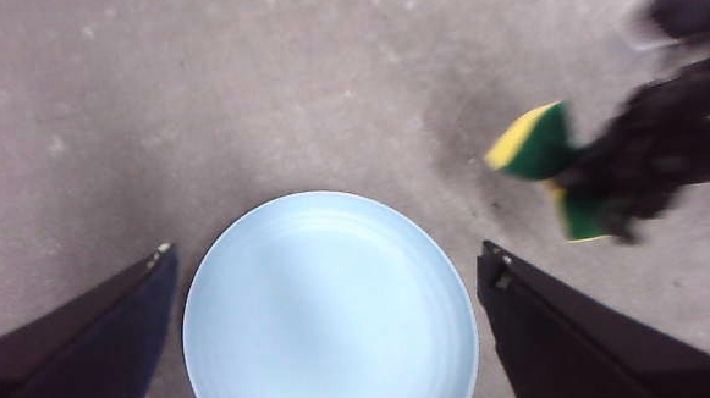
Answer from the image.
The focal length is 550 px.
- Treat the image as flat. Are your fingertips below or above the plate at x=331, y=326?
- above
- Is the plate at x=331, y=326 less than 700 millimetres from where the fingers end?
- yep
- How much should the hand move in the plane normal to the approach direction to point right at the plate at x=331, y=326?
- right 2 millimetres, down 185 millimetres
